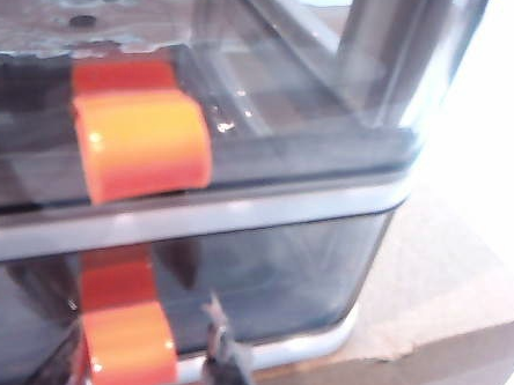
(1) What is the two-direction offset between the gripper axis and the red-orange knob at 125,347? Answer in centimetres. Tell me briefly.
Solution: Approximately 0.4 cm to the left and 0.2 cm down.
